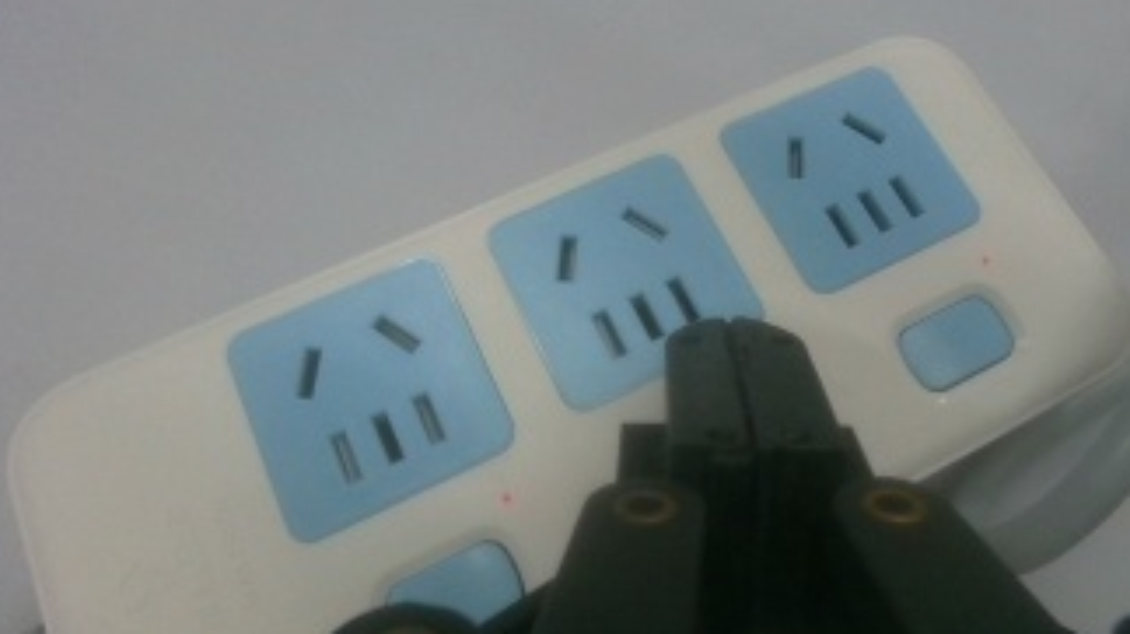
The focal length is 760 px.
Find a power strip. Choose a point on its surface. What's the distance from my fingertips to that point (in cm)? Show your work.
Where the fingertips would meet: at (720, 376), depth: about 11.2 cm
Power strip: at (442, 387), depth: about 11.2 cm
Forward = object depth - fingertip depth = 11.2 - 11.2 = 0.0 cm
Right of the fingertips: about -4.1 cm
Down from the fingertips: about 0.2 cm
Total distance = sqrt(forward^2 + right^2 + down^2) = sqrt(0.0^2 + (-4.1)^2 + 0.2^2) = 4.1 cm
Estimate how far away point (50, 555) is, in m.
0.103
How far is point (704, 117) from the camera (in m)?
0.130
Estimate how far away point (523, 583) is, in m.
0.105
